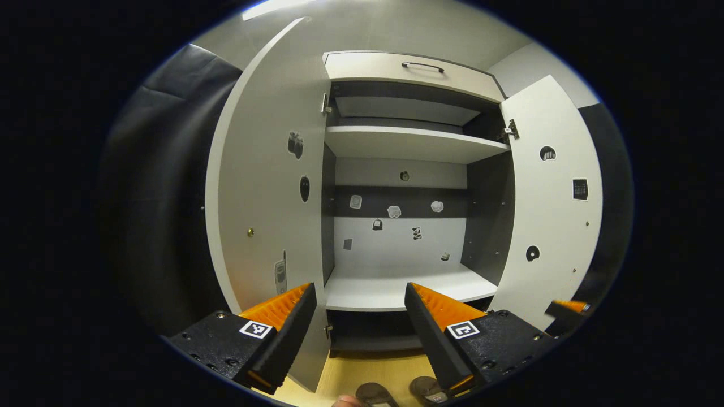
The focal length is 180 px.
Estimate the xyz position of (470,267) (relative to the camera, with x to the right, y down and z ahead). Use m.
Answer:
(0.378, 0.245, 0.513)

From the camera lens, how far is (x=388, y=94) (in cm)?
39.5

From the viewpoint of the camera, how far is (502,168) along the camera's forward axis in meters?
0.373

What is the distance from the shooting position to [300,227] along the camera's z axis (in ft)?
0.743

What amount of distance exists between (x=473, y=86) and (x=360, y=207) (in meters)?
0.564

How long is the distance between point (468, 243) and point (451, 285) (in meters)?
0.222

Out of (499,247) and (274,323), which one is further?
(499,247)

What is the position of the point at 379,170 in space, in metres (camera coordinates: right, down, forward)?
(0.061, -0.136, 0.616)

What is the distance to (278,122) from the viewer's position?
147 mm

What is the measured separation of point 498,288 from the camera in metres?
0.327

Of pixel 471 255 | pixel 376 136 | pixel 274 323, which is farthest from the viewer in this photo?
pixel 471 255

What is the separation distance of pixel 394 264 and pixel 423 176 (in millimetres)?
374

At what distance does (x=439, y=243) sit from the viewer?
60.6cm

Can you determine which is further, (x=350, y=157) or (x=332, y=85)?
(x=350, y=157)

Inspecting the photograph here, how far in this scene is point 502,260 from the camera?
346mm

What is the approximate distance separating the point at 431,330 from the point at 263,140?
7.63 inches

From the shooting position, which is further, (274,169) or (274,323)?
(274,169)

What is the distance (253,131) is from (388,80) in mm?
374

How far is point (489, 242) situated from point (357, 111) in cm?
64.6

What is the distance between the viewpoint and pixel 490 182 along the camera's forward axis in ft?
1.453

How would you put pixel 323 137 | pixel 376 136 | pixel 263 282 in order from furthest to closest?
1. pixel 376 136
2. pixel 323 137
3. pixel 263 282

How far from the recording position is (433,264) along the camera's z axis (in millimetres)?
600

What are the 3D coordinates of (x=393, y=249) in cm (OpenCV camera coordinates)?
(11.4, 17.6, 61.3)
